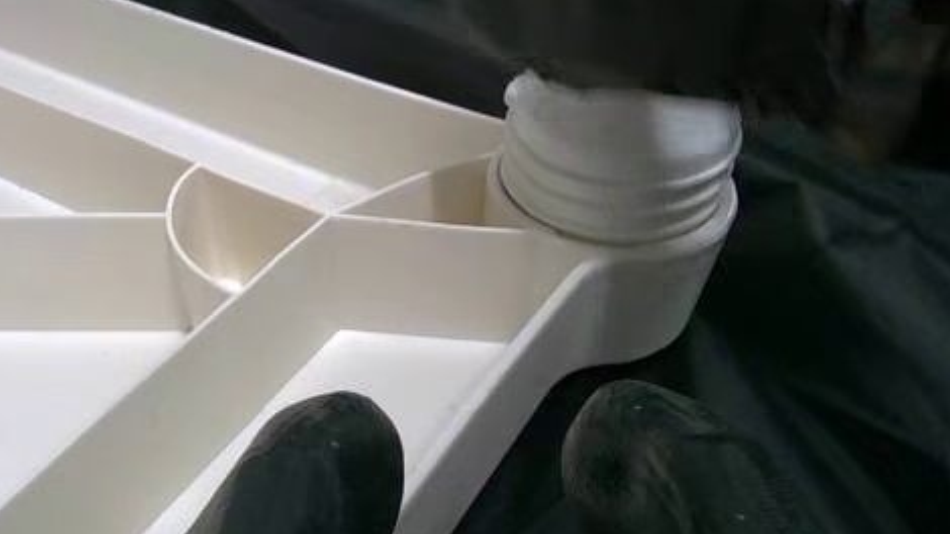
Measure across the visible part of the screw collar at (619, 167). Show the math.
Actual size ≈ 4.3 cm
Opposite edges: (500, 148), (728, 185)
Size in the image = √((728 - 500)² + (185 - 148)²) = 231 px
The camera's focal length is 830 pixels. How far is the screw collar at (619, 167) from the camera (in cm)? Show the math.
Distance = focal length · actual size / size in the image = 830 · 4.3 / 231 = 15.5 cm
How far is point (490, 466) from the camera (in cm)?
14.5
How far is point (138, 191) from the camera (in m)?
0.203
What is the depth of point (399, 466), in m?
0.096
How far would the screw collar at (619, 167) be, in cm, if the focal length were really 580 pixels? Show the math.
Distance = focal length · actual size / size in the image = 580 · 4.3 / 231 = 10.8 cm
